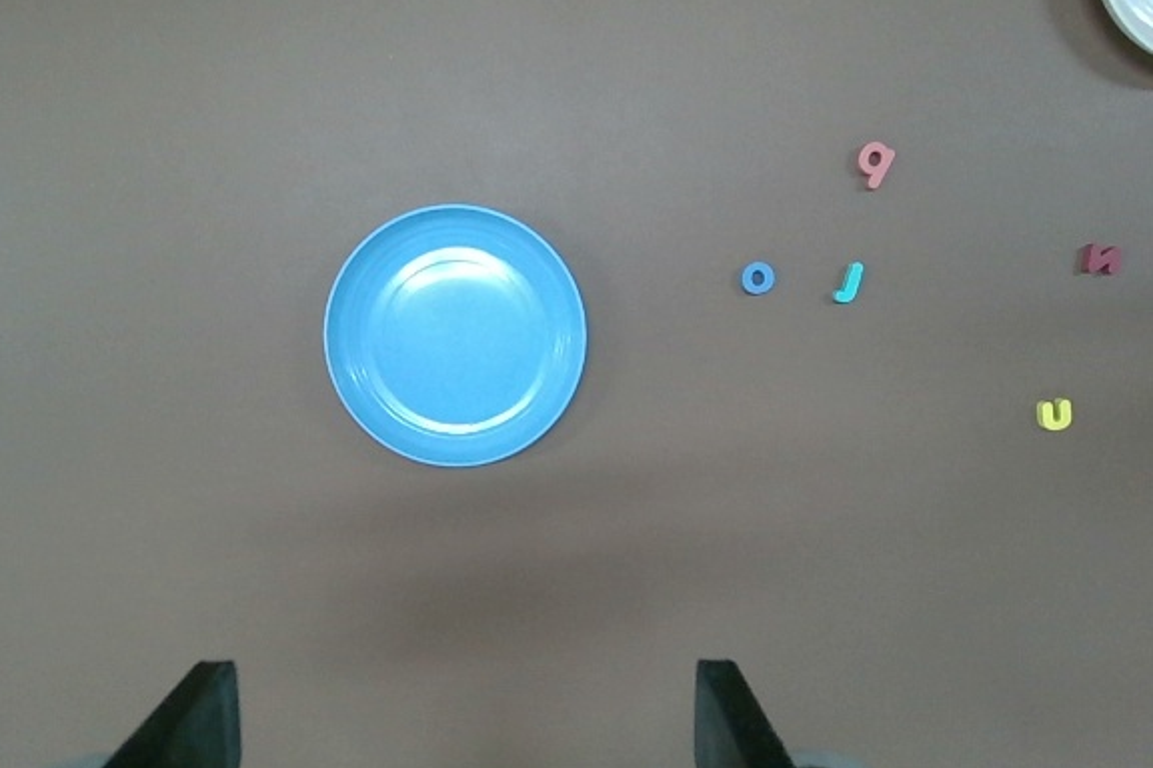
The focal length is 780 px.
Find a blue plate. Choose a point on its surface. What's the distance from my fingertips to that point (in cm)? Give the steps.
Where the fingertips would meet: at (470, 677), depth ≈ 16.4 cm
Blue plate: at (457, 331), depth ≈ 59.9 cm
Forward = object depth − fingertip depth = 59.9 − 16.4 = 43.5 cm
Right of the fingertips ≈ -3.7 cm
Down from the fingertips ≈ -10.4 cm
Straight-line distance = √(forward² + right² + down²) = √(43.5² + (-3.7)² + (-10.4)²) = 44.9 cm
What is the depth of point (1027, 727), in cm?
64.8
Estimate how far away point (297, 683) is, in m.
0.634
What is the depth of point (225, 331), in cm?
60.1
